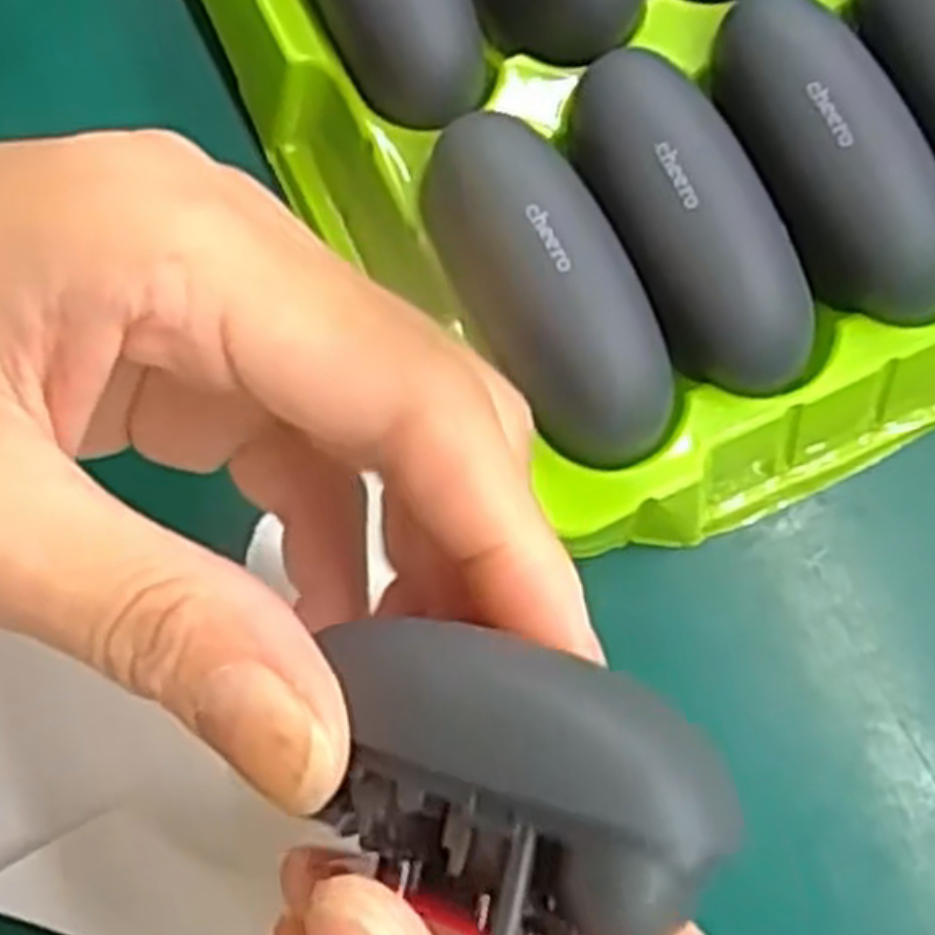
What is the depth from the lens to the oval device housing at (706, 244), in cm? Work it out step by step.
Edge pixels: (606, 55), (780, 393)
Real size across the view ≈ 6.7 cm
Size in pixels = √((780 − 606)² + (393 − 55)²) = 380 px
Focal length ≈ 1220 px
Distance from the camera = focal length × real size / size in pixels = 1220 × 6.7 / 380 = 21.5 cm
